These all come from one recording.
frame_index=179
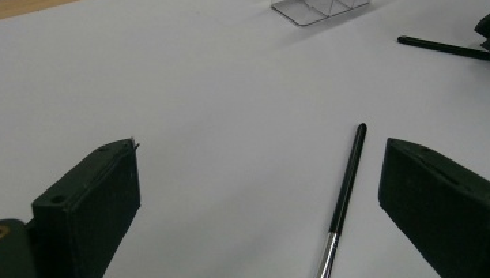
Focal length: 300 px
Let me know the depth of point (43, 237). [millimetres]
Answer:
approximately 60mm
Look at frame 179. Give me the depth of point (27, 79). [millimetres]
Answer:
approximately 249mm
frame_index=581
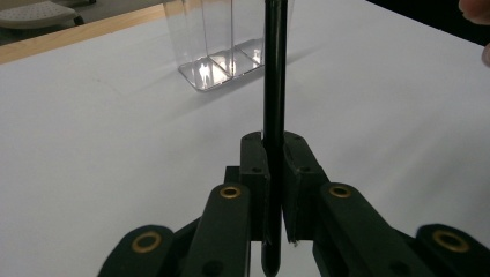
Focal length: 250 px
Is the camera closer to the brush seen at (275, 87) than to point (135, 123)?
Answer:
yes
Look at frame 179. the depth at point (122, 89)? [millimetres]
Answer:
approximately 251mm
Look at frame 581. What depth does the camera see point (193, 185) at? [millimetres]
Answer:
approximately 202mm
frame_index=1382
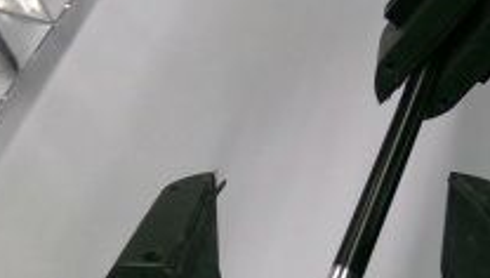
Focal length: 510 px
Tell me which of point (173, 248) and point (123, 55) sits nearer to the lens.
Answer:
point (173, 248)
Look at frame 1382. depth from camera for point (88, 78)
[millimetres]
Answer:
approximately 295mm
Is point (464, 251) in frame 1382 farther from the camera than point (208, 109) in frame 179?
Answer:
no
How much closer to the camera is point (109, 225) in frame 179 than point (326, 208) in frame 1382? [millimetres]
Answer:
166mm
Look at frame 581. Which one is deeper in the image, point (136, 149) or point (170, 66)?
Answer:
point (170, 66)
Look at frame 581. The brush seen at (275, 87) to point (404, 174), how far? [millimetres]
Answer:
approximately 190mm
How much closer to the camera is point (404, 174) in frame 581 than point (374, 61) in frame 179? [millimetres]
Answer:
92mm
